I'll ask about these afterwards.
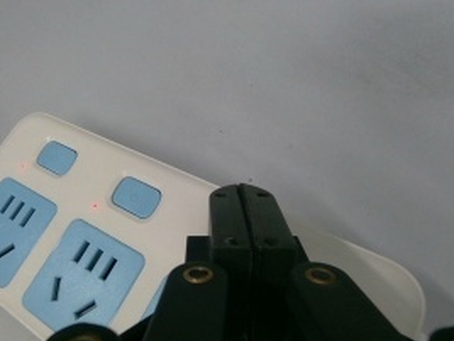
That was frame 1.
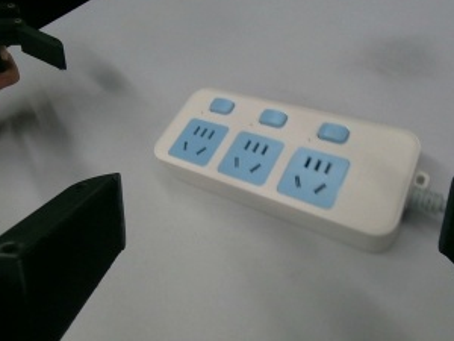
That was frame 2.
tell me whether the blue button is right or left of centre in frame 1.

left

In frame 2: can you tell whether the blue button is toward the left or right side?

right

